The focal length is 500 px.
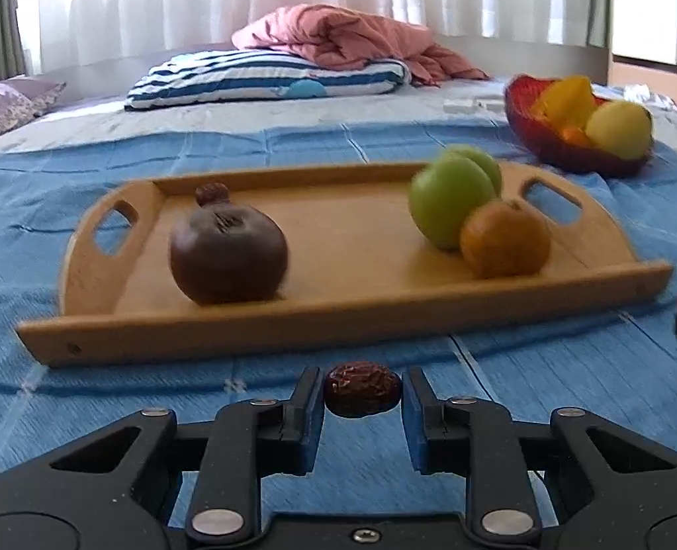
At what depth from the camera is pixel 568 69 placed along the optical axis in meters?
1.681

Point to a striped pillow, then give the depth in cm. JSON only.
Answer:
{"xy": [269, 78], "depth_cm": 108.5}

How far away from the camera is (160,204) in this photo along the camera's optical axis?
15.96 inches

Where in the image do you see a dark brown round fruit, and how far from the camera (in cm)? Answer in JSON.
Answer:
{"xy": [227, 257], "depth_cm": 24.0}

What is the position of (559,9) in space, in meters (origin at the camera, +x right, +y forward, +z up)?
(0.839, 1.560, 1.019)

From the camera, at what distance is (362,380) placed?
5.83 inches

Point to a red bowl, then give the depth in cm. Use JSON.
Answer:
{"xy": [574, 154], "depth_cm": 51.3}

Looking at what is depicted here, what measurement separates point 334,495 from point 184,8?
5.576 ft

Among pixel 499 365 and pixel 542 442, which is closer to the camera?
pixel 542 442

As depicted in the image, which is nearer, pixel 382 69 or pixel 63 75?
pixel 382 69

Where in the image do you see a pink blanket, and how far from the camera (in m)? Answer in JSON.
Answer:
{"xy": [355, 38], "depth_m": 1.104}

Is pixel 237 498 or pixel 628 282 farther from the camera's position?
pixel 628 282

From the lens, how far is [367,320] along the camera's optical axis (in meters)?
0.234

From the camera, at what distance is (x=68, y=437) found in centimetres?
17.7

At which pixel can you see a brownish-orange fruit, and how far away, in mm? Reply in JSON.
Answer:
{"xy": [504, 238], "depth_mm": 258}

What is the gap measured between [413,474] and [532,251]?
0.149 m

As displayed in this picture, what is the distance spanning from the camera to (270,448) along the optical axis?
96 mm

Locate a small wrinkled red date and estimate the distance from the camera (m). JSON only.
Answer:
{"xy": [362, 389], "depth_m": 0.146}

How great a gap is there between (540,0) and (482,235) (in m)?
1.778

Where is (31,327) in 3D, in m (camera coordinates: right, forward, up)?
(-0.152, 0.209, -0.027)

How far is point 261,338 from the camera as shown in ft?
0.754

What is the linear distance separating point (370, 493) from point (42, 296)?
23.7 centimetres

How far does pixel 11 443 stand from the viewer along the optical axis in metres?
0.168
